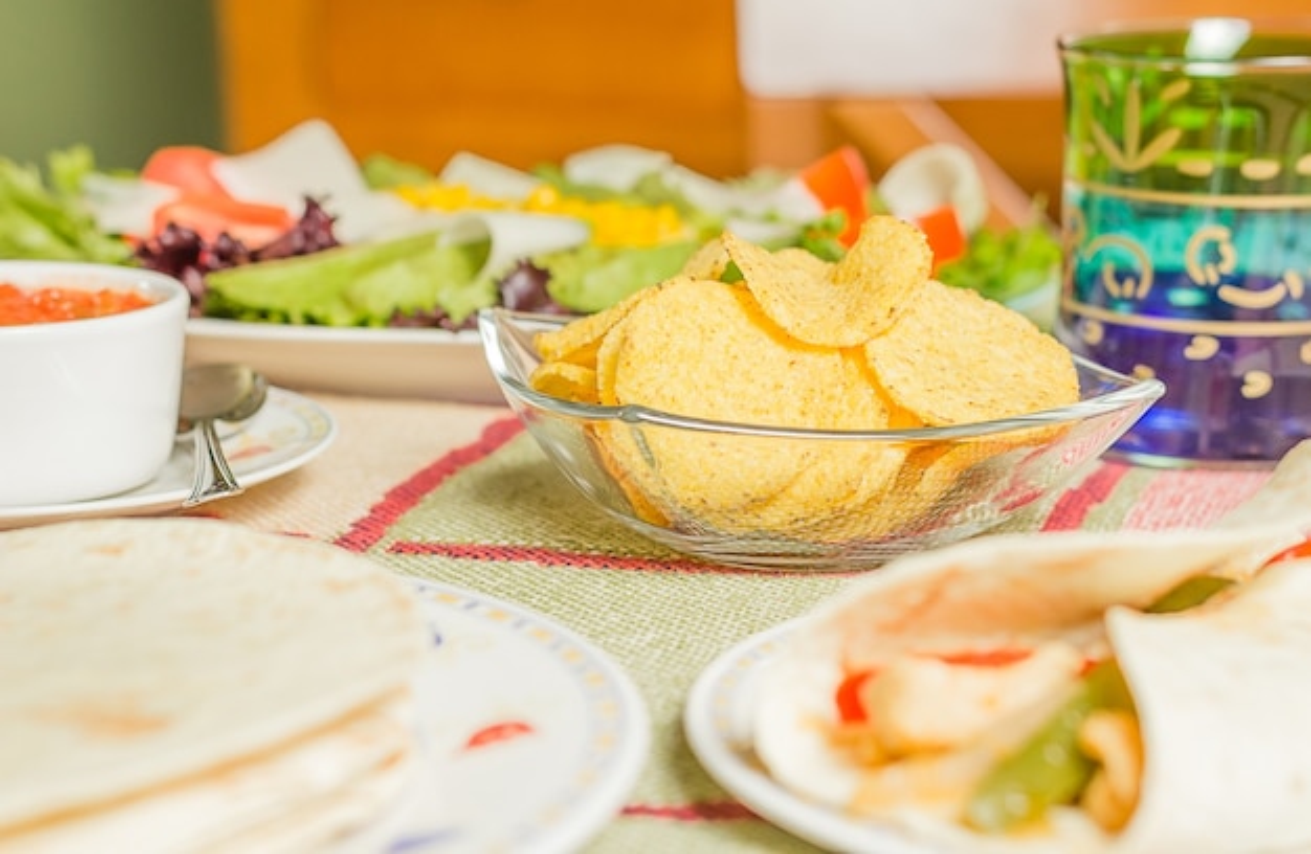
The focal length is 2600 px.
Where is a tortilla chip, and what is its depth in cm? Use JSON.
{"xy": [970, 361], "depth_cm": 65.1}
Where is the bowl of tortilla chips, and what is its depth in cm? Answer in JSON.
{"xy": [807, 407], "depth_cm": 63.7}
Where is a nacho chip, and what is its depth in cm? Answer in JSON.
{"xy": [721, 394], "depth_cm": 63.8}
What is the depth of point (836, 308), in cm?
65.0
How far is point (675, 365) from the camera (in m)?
0.640
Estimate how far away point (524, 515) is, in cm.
70.9
